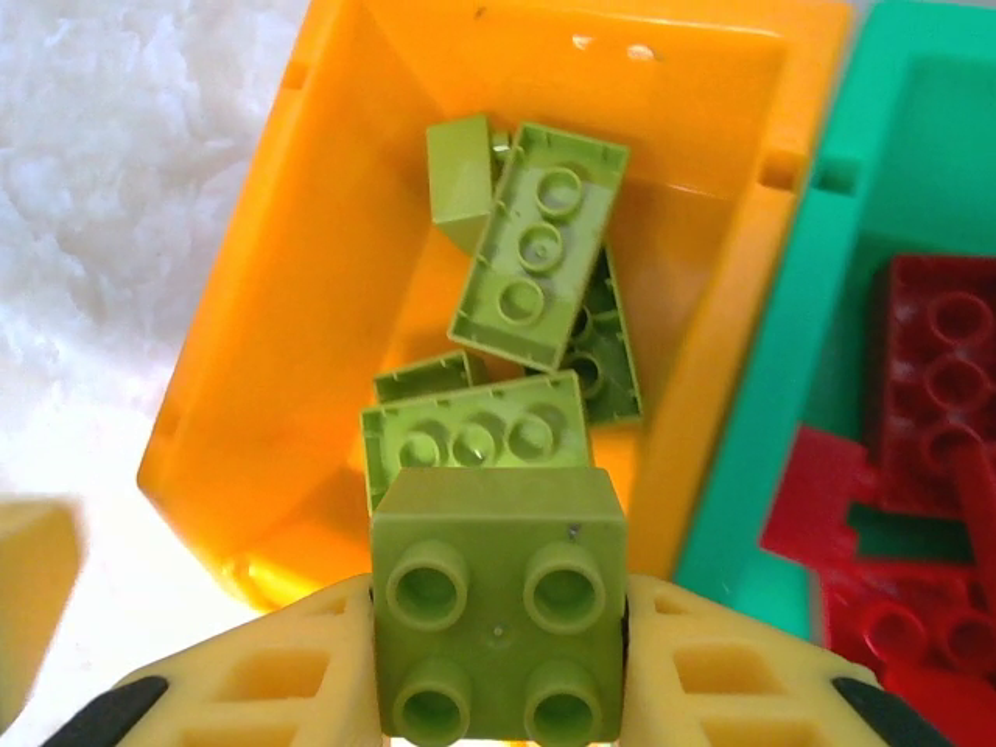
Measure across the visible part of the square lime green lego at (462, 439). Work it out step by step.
Physical size ≈ 6.3 cm
Opposite edges: (366, 459), (582, 415)
Size in the image = √((582 - 366)² + (459 - 415)²) = 220 px
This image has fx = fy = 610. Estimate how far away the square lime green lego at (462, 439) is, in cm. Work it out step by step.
Distance = focal length · physical size / size in the image = 610 · 6.3 / 220 = 17.5 cm
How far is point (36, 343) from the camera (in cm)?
26.8
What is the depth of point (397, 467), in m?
0.17
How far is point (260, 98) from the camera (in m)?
0.25
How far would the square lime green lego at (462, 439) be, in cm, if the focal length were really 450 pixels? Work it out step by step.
Distance = focal length · physical size / size in the image = 450 · 6.3 / 220 = 12.9 cm
